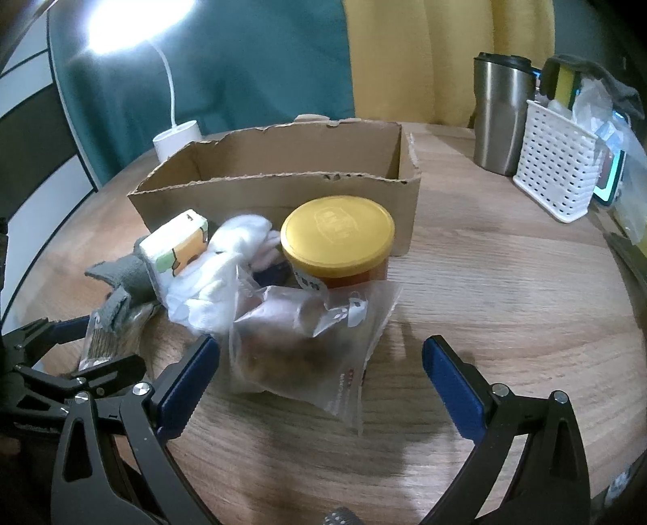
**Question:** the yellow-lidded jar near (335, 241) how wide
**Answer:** 2.1 in

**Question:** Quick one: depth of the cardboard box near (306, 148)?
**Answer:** 9.4 in

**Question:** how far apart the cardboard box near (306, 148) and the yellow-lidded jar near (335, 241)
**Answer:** 6.6 in

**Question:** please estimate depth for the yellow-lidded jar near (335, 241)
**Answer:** 4.6 in

